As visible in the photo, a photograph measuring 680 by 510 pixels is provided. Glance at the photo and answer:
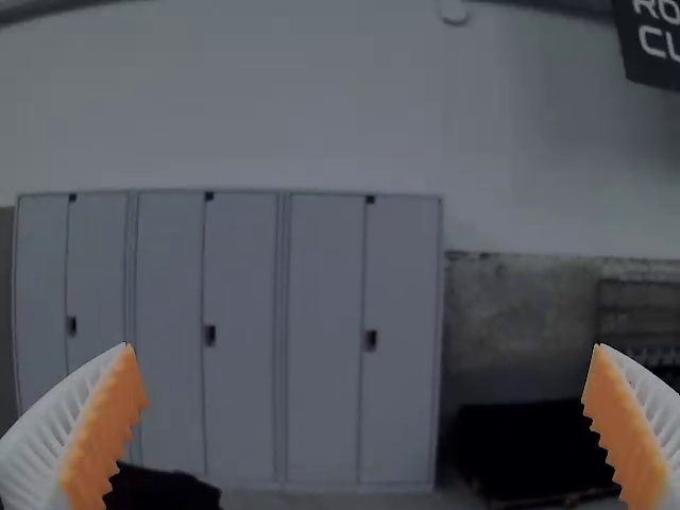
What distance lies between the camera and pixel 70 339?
3.317m

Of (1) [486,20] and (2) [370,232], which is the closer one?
(2) [370,232]

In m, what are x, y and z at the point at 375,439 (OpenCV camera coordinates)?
(0.030, 1.075, 3.494)

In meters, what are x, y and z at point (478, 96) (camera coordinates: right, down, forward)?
(0.783, -1.229, 4.044)

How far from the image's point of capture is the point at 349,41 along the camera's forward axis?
3.918 metres

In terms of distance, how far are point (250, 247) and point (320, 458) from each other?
4.505ft

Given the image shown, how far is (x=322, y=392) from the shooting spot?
347.2 cm

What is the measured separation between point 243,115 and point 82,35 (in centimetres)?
155.6

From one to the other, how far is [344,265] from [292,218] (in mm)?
413

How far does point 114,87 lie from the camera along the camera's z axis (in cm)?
368.9

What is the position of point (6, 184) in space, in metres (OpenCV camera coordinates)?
(-2.760, -0.615, 3.566)

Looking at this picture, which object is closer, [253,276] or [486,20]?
[253,276]

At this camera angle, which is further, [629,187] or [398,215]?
[629,187]

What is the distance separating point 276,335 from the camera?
3443 mm

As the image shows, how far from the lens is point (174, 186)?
375.1cm

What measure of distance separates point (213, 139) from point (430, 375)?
2117 mm

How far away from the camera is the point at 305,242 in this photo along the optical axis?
344.0 centimetres

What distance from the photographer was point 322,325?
3.464m

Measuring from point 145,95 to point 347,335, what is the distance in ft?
7.232

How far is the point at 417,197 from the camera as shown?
347.0 cm

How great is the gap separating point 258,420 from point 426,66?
105.42 inches
